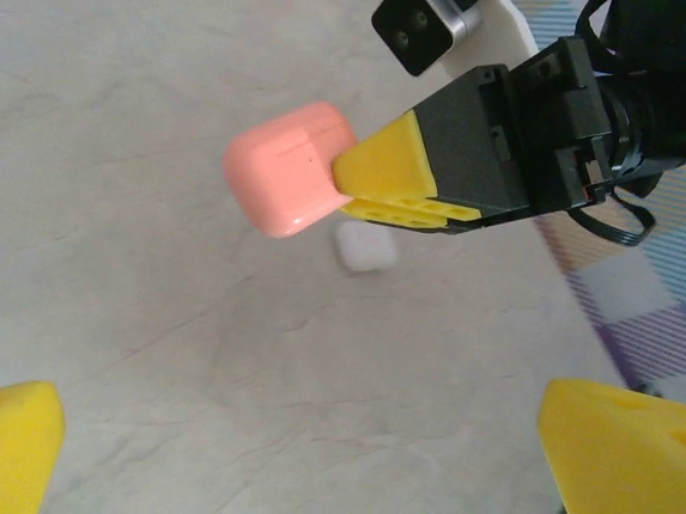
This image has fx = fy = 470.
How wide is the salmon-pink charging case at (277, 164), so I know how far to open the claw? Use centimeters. Approx. 5.7 cm.
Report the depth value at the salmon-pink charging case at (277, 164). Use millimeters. Approx. 179 mm.
